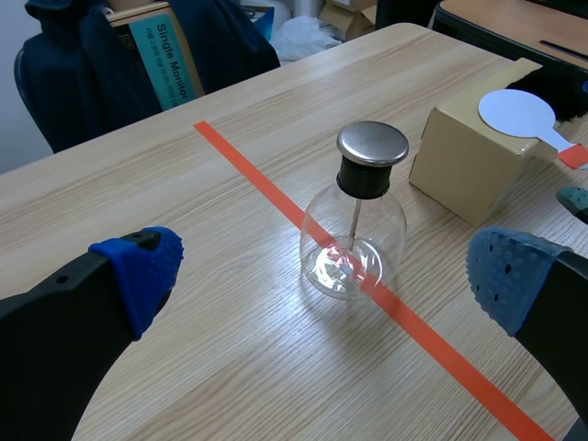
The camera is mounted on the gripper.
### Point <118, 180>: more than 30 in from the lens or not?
no

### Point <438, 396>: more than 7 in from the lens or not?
yes

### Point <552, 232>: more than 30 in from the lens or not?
no

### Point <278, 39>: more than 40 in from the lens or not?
yes

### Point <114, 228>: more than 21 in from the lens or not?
no

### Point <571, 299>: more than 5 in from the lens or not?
no

